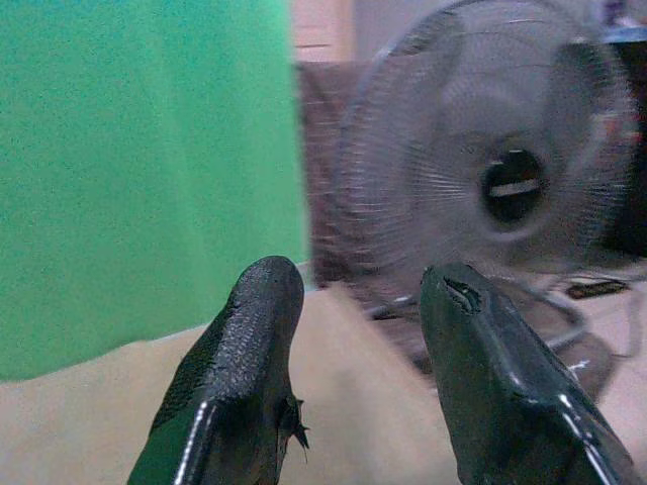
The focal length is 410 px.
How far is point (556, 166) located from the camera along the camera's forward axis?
550 millimetres

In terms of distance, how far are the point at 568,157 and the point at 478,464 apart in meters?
0.591

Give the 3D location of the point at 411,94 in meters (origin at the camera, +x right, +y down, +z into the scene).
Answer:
(0.104, -0.179, 0.496)

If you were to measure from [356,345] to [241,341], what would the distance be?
29.9cm

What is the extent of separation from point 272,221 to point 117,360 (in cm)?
18.3

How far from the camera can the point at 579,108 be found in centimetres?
53.3

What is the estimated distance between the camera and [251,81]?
0.314m

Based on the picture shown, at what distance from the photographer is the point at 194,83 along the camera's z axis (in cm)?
29.8

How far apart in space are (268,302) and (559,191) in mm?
593

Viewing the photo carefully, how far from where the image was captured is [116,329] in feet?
1.094

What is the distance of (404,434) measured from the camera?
26.9cm

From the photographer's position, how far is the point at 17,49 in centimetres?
25.1

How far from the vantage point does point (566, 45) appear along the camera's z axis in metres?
0.502

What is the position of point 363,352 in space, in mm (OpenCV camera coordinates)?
(31, 91, 344)

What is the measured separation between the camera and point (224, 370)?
0.061m

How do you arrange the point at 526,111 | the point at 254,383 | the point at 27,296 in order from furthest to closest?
the point at 526,111
the point at 27,296
the point at 254,383

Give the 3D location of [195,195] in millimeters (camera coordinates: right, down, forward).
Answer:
(-103, -37, 325)

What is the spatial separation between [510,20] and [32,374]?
600 mm

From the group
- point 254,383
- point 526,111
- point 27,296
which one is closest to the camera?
point 254,383

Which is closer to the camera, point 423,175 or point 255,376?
point 255,376

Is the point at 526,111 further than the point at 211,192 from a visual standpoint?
Yes

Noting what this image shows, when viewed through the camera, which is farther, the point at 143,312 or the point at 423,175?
the point at 423,175

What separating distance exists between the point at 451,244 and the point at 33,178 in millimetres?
473
